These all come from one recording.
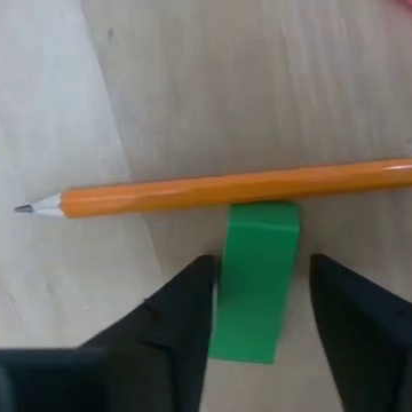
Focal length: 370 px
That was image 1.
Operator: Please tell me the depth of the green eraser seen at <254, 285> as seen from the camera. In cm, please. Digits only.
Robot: 9.2
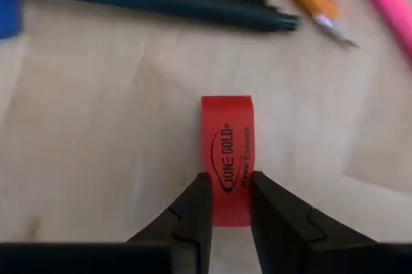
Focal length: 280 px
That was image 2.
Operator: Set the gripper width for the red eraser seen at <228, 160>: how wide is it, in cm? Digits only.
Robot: 1.8
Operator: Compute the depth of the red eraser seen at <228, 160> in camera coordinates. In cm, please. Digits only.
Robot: 10.0
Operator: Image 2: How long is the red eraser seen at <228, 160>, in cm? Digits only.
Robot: 4.8
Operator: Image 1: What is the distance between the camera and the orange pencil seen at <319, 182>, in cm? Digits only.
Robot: 9.4
